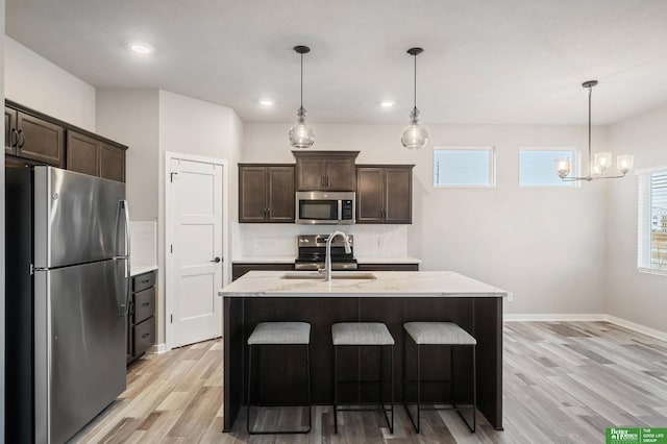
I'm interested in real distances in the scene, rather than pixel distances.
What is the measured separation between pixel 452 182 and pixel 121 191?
4.27 metres

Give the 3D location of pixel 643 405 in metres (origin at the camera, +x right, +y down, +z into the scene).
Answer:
(2.36, 1.40, 2.74)

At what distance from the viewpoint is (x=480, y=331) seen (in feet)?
8.74

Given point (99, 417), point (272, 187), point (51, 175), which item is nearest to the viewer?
point (51, 175)

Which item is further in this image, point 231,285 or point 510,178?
point 510,178

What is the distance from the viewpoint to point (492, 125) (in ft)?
17.3

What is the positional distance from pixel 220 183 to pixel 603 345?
4.92 meters

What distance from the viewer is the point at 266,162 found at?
5.22 metres

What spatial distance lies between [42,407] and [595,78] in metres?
5.16

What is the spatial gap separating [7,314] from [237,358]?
4.43ft

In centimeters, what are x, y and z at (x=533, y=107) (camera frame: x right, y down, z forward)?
(249, -142, 448)

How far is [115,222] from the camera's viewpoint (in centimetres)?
263

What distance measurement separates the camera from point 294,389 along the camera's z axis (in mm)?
2713

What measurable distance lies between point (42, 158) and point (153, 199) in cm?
124

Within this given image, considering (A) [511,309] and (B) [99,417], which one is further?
(A) [511,309]

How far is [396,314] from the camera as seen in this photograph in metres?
2.76

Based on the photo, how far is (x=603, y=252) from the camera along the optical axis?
5258 millimetres

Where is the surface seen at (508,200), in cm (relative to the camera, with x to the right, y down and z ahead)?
(256, -31, 527)

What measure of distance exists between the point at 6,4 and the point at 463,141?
16.5 ft

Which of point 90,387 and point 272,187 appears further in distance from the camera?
point 272,187

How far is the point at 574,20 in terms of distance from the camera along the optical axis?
254 cm

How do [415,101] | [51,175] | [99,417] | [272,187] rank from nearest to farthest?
[51,175] < [99,417] < [415,101] < [272,187]

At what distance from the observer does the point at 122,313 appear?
8.88 ft
